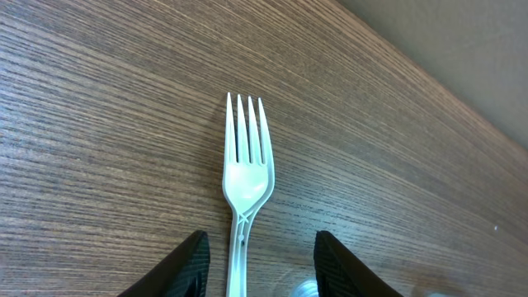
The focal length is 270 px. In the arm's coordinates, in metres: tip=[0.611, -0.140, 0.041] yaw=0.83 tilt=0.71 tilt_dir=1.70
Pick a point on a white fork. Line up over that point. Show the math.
White fork: at (248, 184)
Going straight down, the gripper lands at: (217, 219)
Error right in the picture ~ 0.011 m
Error up in the picture ~ 0.018 m
Picture right, in the arm's axes = (cos(yaw), sin(yaw)) = (cos(0.83), sin(0.83)) = (0.675, 0.738)
Picture up, in the arm's axes = (-sin(yaw), cos(yaw)) = (-0.738, 0.675)
Move = error right * picture right + error up * picture up = 0.011 * (0.675, 0.738) + 0.018 * (-0.738, 0.675) = (-0.006, 0.020) m
Goal = tip + move = (0.611, -0.140) + (-0.006, 0.020) = (0.605, -0.120) m
Distance to move = sqrt((-0.006)**2 + 0.020**2) = 0.021 m
Already lined up (within 0.02 m)? 0.021 >= 0.02, so no
